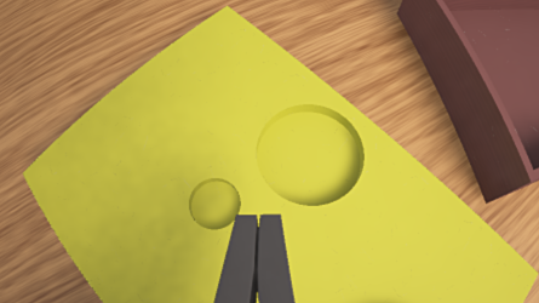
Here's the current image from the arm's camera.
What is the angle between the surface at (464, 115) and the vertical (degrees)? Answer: 0
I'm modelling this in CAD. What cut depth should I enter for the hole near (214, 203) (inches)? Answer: 0.2
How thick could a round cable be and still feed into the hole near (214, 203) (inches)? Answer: 0.9
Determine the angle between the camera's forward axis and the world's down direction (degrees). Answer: 22
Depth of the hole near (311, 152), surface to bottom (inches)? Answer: 0.3
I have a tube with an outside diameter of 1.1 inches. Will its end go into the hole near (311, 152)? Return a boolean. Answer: True
